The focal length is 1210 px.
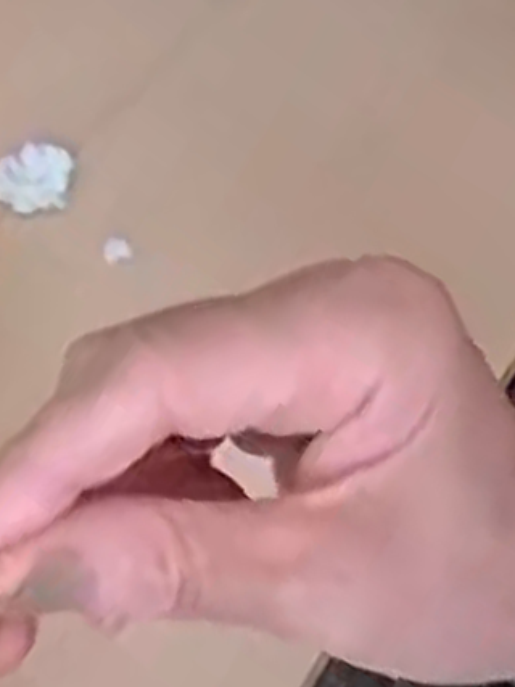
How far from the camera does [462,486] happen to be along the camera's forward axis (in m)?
0.220

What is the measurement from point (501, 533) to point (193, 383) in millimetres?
64

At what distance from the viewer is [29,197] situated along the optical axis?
18.35 inches

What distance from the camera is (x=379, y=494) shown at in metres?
0.217

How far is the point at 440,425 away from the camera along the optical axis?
219mm

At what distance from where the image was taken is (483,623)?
0.764 ft

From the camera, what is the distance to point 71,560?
0.681 feet

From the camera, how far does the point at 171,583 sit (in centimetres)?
21.1

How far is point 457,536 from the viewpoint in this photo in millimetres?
220

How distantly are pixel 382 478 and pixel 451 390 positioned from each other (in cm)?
2.0

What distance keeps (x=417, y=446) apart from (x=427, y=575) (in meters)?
0.023

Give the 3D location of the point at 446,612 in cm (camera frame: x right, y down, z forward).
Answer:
(3.5, 5.0, 22.7)

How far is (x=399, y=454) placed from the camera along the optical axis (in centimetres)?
21.8

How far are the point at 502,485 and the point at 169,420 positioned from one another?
63mm

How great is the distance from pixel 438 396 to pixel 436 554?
2.8 centimetres

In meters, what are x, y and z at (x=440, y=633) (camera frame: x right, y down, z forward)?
(0.034, 0.054, 0.230)

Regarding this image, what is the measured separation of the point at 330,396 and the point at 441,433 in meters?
0.021

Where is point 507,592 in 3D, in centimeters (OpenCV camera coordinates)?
(4.7, 4.7, 23.1)
